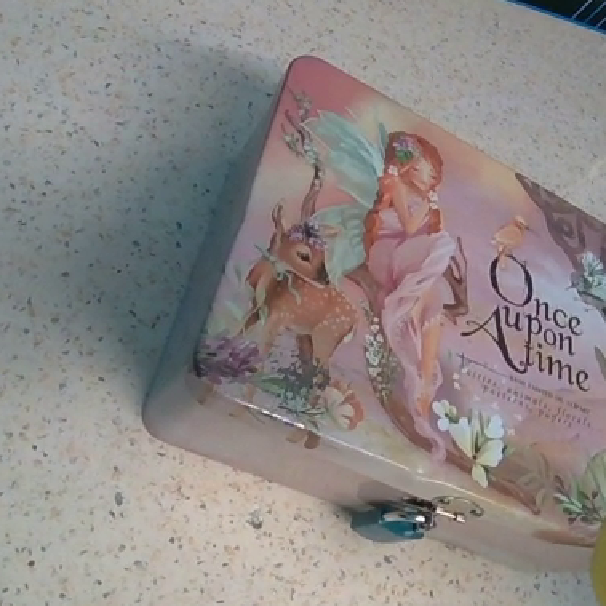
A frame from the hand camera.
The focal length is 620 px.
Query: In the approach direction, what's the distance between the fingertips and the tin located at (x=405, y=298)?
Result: 0.170 m
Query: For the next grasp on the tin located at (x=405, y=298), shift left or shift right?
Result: right
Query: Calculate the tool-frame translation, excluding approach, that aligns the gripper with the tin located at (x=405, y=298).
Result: right by 0.050 m, down by 0.041 m
